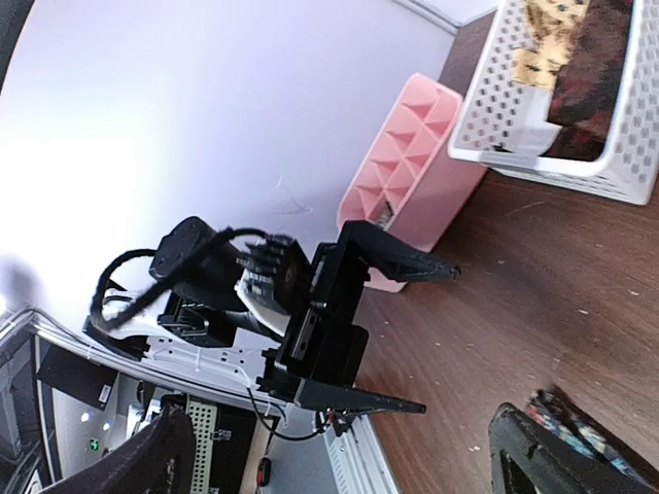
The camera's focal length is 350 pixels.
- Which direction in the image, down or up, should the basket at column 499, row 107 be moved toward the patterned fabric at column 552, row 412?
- Down.
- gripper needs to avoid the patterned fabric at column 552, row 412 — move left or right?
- Left.
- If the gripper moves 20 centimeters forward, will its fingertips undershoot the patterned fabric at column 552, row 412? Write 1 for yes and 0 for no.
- 0
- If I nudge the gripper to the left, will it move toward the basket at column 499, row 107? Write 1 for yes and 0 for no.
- 0
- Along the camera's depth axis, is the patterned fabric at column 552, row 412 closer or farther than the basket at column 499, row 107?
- Closer.
